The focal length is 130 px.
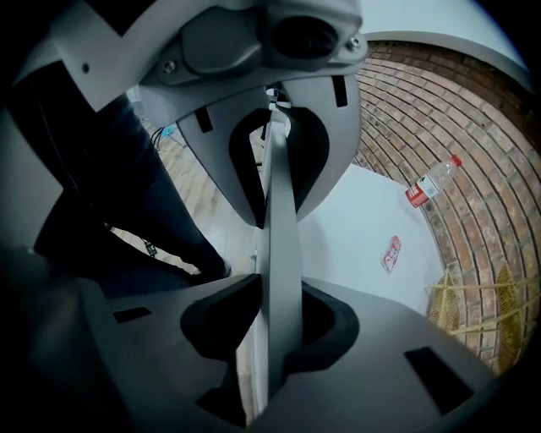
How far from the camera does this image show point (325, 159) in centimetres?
6.9

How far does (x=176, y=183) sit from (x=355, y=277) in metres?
1.315

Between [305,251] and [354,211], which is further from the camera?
[354,211]

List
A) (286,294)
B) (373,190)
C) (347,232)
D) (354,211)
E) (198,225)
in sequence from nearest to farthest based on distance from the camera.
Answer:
(286,294), (347,232), (354,211), (373,190), (198,225)

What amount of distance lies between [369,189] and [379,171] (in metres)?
0.467

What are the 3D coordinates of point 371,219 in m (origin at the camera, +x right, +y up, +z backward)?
(0.211, -0.011, -0.233)

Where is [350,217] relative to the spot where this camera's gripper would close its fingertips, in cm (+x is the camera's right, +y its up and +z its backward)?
(15.6, 4.6, -11.6)

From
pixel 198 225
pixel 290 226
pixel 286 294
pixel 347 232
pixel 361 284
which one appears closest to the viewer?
pixel 286 294

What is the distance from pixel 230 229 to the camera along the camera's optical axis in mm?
880

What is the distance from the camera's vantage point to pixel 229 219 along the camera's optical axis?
0.914m

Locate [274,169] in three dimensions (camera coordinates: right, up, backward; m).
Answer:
(0.002, 0.040, -0.111)

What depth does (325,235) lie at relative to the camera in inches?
7.63

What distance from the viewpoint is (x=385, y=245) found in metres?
0.204

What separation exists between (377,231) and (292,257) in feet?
0.803

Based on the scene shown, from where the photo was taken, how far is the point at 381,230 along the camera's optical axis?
8.79 inches

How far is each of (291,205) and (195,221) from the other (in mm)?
950

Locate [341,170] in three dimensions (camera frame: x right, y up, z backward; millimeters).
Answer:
(45, 28, -74)

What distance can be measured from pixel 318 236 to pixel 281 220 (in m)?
0.119

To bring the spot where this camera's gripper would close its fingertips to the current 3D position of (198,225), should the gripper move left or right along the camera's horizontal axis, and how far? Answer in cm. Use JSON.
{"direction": "left", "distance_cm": 52.2}

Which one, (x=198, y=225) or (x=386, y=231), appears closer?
(x=386, y=231)

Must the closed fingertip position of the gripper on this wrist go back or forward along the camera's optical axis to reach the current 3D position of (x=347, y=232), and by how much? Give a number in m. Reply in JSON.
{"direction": "forward", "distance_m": 0.097}

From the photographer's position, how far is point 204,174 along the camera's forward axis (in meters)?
1.075

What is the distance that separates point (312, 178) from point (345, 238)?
0.166m

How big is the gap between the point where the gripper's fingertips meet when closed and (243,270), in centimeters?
75.7

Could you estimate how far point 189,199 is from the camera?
0.929 meters

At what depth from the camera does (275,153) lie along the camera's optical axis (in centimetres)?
11.9

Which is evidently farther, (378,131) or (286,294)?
(378,131)
